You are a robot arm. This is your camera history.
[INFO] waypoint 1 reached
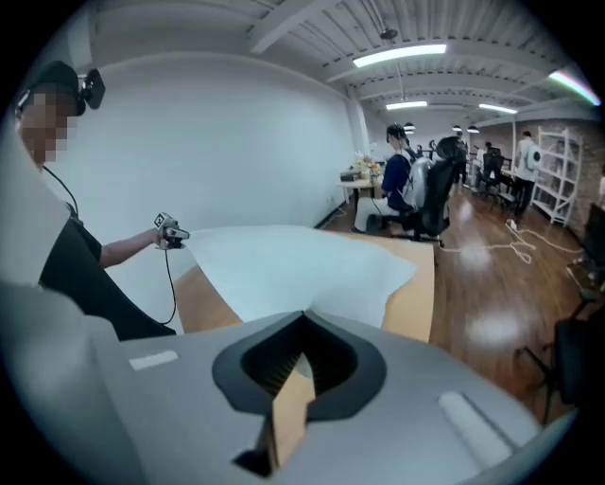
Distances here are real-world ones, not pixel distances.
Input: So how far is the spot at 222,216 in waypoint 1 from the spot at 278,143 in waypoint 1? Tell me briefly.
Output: Straight line: 45.0 inches.
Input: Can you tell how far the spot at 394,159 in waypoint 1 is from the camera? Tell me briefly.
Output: About 40.4 inches.
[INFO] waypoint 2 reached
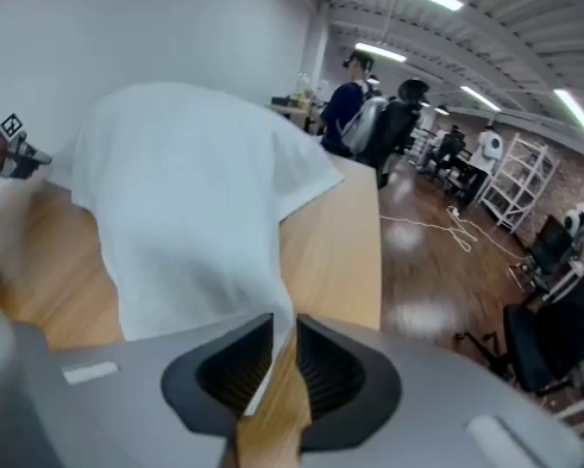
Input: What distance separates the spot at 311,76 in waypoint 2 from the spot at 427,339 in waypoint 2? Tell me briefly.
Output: About 179.7 inches.
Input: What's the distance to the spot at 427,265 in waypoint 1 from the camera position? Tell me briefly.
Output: About 15.9 inches from the camera.
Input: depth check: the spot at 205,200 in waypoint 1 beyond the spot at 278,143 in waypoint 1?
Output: No
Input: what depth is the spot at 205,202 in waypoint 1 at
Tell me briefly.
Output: Maybe 43.0 inches.
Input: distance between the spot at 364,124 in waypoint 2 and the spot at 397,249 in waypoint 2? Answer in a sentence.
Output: That's roughly 42.1 inches.
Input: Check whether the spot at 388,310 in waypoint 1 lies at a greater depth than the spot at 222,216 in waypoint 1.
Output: No
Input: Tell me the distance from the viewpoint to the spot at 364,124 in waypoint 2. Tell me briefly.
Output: About 41.8 inches.
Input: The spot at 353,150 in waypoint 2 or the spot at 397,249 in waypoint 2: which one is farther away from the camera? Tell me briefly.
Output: Looks like the spot at 397,249 in waypoint 2.
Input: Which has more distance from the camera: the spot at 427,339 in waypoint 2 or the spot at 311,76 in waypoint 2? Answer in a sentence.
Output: The spot at 311,76 in waypoint 2 is deeper.
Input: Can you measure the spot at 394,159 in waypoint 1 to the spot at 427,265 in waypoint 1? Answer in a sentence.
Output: It's about 42.3 inches.
